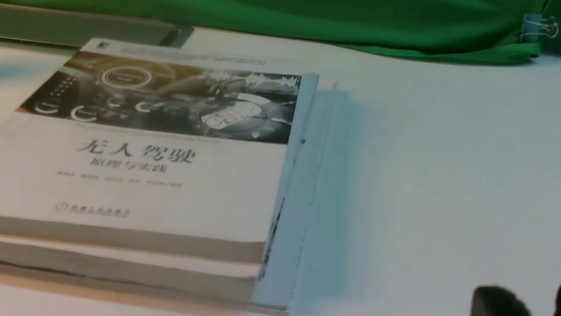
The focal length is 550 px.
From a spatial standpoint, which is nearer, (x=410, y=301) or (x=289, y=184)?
(x=410, y=301)

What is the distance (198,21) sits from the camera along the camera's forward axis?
62.7 cm

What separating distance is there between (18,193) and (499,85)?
0.413 m

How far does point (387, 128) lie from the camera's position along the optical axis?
45.0 centimetres

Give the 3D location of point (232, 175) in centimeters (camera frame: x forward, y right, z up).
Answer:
(33.5, -2.9, -1.0)

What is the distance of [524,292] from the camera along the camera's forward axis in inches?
11.60

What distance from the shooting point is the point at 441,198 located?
1.211 feet

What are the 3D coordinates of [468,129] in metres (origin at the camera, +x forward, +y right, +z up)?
(0.447, 0.156, 0.024)

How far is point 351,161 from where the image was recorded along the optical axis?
40.9 centimetres

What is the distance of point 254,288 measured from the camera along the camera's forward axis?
11.70 inches

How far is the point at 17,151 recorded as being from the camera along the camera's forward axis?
1.151ft

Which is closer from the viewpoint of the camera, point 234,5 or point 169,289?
point 169,289

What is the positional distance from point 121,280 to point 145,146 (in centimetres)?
9.3

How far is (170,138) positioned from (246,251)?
113 mm

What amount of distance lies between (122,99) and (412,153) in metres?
0.215

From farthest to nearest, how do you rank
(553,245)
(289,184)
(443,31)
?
1. (443,31)
2. (289,184)
3. (553,245)

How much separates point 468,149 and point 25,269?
31.2 cm

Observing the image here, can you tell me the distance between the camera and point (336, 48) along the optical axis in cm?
58.9

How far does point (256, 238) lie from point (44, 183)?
5.04 inches

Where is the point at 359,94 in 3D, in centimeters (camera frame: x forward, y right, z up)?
(50.2, 7.2, 5.8)

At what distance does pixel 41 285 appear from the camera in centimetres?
30.5

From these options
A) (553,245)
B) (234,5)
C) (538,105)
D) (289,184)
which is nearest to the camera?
(553,245)

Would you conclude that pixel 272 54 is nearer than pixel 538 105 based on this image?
No
